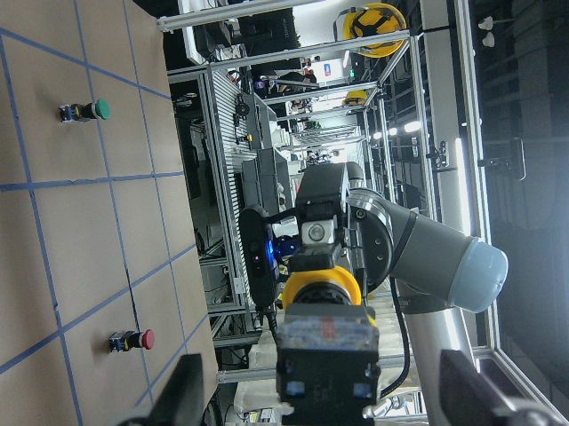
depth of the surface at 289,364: 20.3 cm.
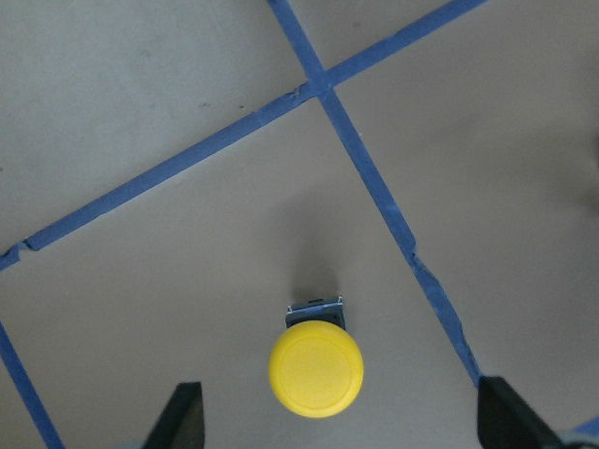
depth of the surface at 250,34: 26.1 cm.
